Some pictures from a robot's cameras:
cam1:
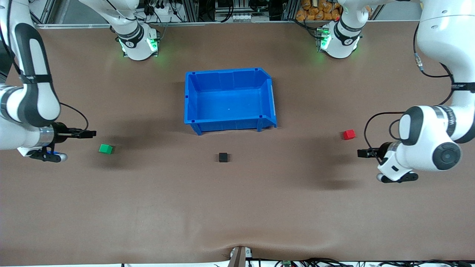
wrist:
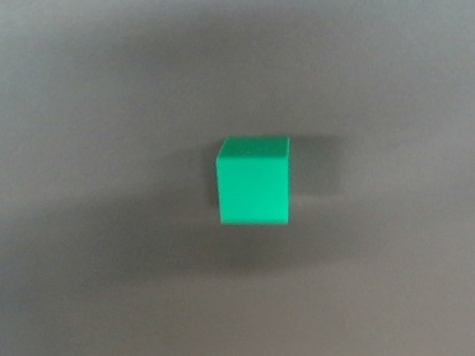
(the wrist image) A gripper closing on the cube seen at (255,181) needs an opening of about 3.7 centimeters.
